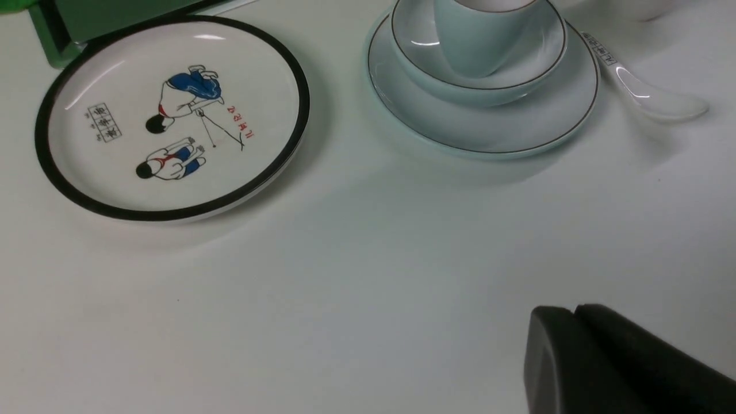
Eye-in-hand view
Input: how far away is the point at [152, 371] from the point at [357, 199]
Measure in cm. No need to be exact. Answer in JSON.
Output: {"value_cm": 17}
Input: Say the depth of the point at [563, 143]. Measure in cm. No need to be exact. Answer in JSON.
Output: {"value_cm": 39}
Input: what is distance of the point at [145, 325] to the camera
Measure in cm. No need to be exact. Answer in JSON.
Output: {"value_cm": 31}
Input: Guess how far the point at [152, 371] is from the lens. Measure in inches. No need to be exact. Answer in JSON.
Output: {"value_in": 12}
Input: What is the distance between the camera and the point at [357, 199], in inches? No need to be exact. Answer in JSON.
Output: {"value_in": 14}
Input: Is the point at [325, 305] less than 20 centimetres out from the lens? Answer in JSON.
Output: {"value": false}
